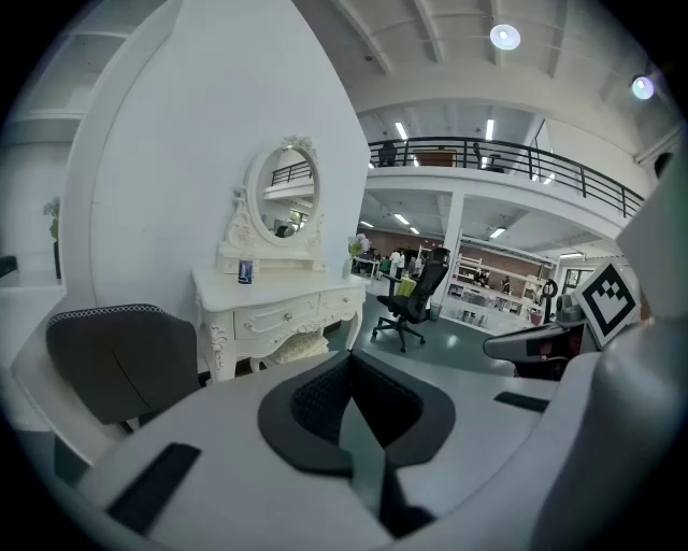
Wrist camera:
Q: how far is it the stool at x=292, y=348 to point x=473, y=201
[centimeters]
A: 402.0
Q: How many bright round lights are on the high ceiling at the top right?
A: Two lights.
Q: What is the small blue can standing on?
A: The can is on the white dressing table.
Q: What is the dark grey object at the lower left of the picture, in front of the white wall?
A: It is a chair with a dark grey back.
